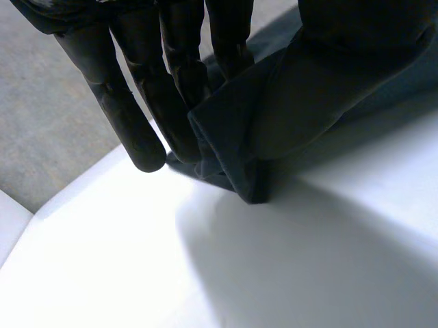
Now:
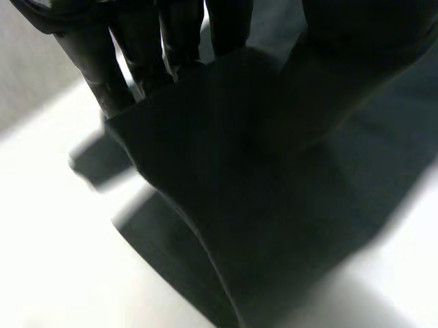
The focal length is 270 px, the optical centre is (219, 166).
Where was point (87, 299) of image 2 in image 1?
out of view
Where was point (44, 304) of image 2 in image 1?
out of view
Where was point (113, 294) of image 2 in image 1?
out of view
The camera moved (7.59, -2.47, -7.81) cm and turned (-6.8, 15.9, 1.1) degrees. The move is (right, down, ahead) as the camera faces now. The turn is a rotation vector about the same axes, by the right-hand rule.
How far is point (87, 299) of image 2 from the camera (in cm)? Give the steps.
Match in image 1: out of view, so can't triangulate
Estimated depth ≈ 29.6 cm
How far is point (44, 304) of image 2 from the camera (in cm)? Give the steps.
Match in image 1: out of view, so can't triangulate
Estimated depth ≈ 30.3 cm
